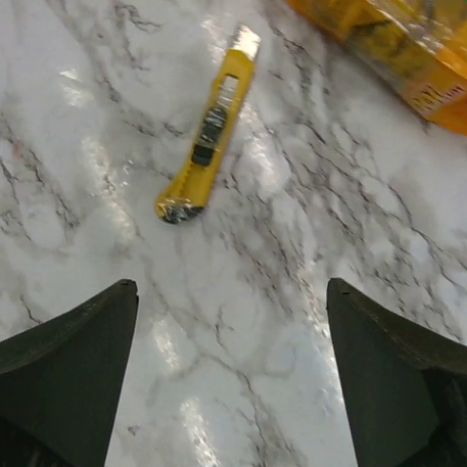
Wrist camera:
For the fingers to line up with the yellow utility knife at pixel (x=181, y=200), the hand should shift 3.9cm left.
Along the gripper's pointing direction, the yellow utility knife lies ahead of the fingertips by 11.8cm.
